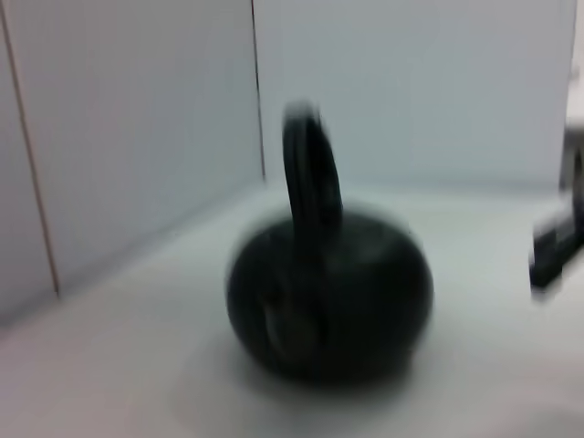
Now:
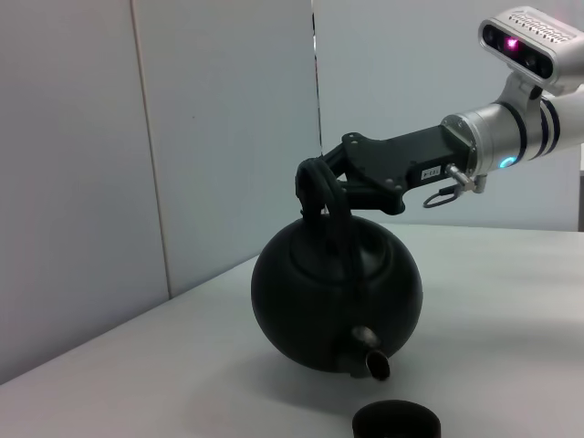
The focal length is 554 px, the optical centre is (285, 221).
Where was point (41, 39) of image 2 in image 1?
out of view
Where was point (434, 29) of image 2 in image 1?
out of view
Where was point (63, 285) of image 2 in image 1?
out of view
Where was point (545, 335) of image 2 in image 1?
[573, 338]
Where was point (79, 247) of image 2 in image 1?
out of view
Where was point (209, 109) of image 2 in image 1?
[105, 21]
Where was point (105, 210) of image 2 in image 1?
out of view
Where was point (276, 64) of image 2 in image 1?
out of view
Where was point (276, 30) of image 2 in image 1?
out of view
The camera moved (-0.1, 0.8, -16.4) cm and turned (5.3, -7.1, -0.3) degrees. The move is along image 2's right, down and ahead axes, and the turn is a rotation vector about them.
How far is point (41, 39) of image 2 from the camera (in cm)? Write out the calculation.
Same point in image 1: out of view, so can't triangulate
Depth by eye ~ 50.6 cm
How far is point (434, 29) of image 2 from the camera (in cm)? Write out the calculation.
Same point in image 1: out of view, so can't triangulate
Depth by eye ~ 82.7 cm
